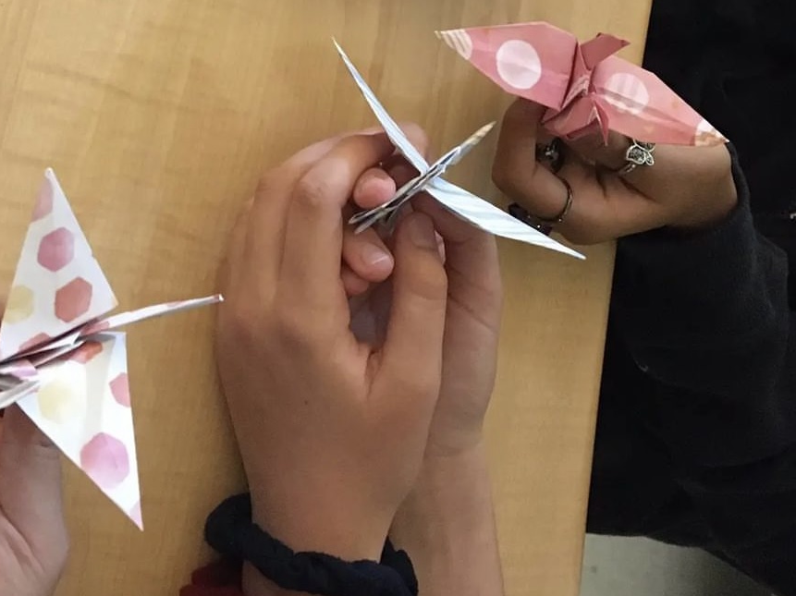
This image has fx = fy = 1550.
Q1. Give me the depth of the folded paper at (x=68, y=352). Tell me briefly.
A1. The camera sees the folded paper at (x=68, y=352) at a depth of 51.6 centimetres.

